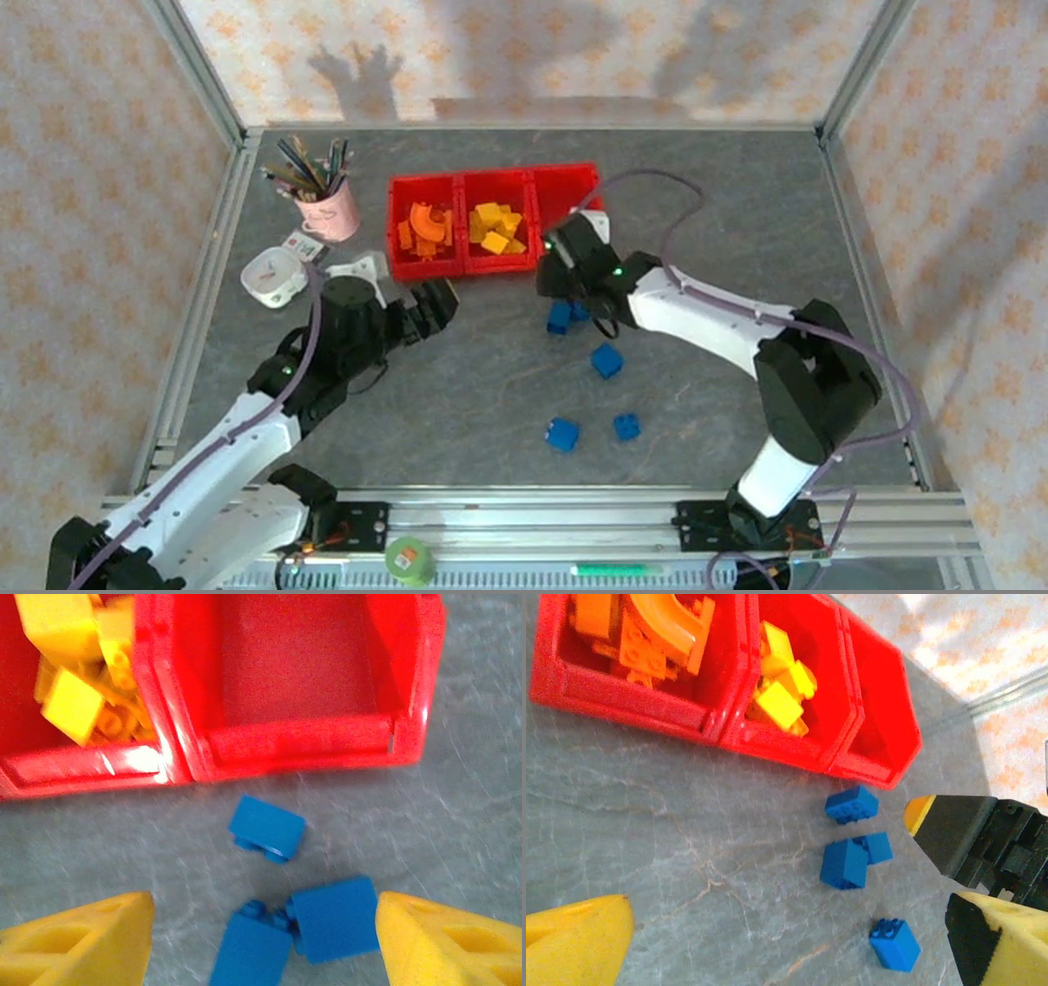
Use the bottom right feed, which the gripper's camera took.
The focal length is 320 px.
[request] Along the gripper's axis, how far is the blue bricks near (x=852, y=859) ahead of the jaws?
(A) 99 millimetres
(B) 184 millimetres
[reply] (B) 184 millimetres
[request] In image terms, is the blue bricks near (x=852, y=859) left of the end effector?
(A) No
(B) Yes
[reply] (A) No
